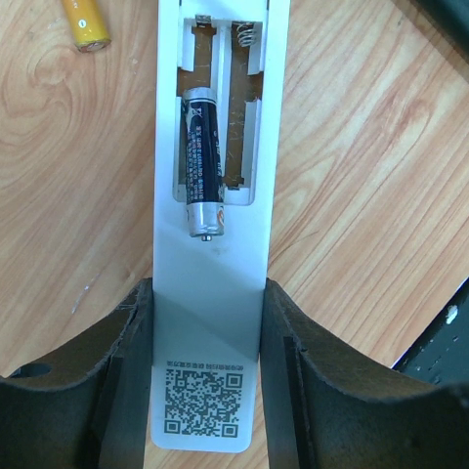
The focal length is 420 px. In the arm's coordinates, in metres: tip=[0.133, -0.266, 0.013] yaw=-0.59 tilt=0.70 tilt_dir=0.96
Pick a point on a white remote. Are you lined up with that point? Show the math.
White remote: pixel (212, 265)
Spot straight below the gripper: (208, 287)
Gap right in the image ≈ 0.001 m
Gap up in the image ≈ 0.013 m
Image right, in the arm's axes = (cos(yaw), sin(yaw)) = (cos(-0.59), sin(-0.59)) = (0.831, -0.556)
Image up, in the arm's axes = (-sin(yaw), cos(yaw)) = (0.556, 0.831)
Move = gap right * image right + gap up * image up = 0.001 * (0.831, -0.556) + 0.013 * (0.556, 0.831) = (0.008, 0.010) m
New position = tip + move = (0.133, -0.266) + (0.008, 0.010) = (0.141, -0.256) m
Distance to move = sqrt(0.008^2 + 0.010^2) = 0.013 m
Lined up (within 0.02 m)? 0.013 < 0.02, so yes
